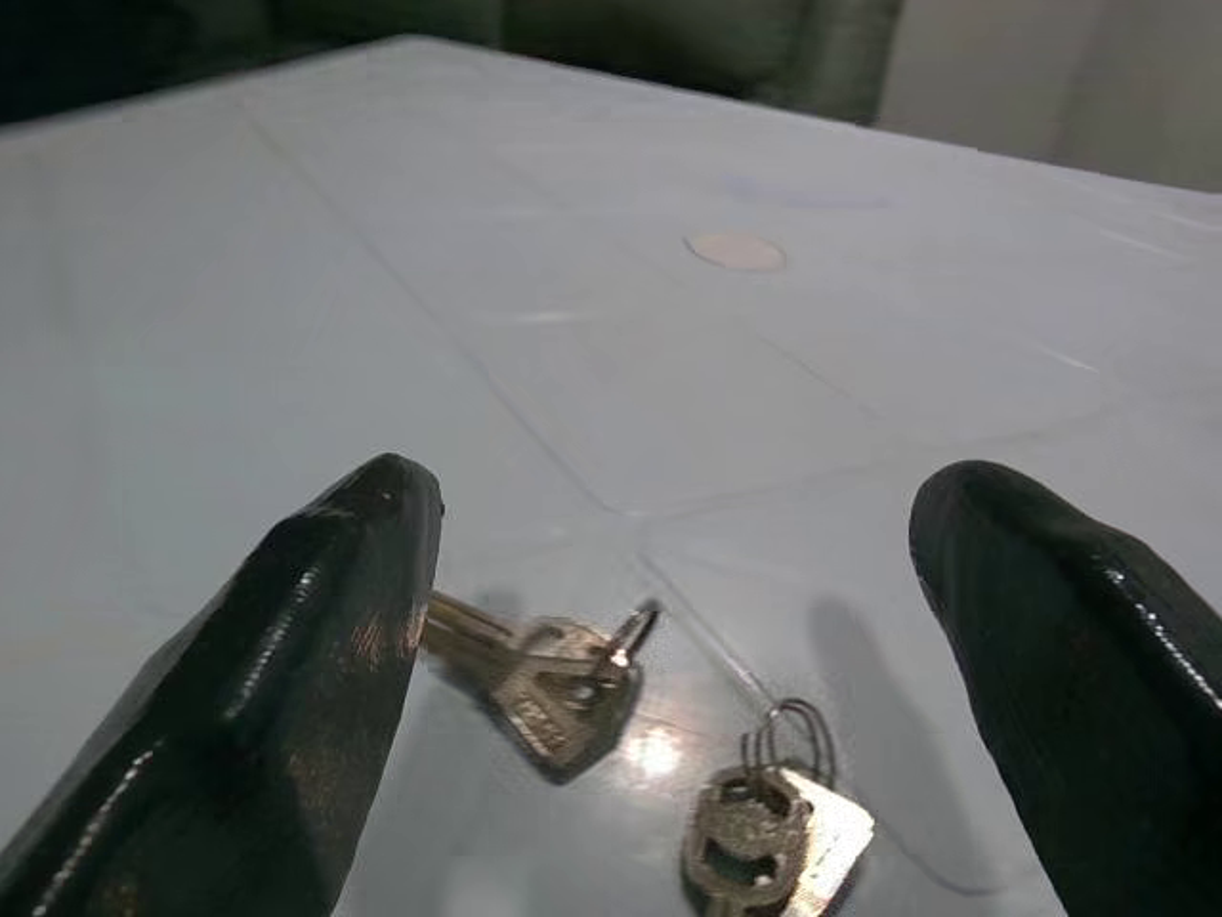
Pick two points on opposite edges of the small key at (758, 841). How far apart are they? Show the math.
True span ~ 2.1 cm
Edges: (686, 841), (808, 841)
Apparent span = 808 - 686 = 122 px
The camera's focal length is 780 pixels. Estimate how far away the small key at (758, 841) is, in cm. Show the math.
Depth = focal length * true span / apparent span = 780 * 2.1 / 122 = 13.4 cm
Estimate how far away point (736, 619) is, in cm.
18.1
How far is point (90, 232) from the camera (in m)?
0.322
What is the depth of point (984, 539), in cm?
8.7
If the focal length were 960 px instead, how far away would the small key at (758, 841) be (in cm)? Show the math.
Depth = focal length * true span / apparent span = 960 * 2.1 / 122 = 16.5 cm
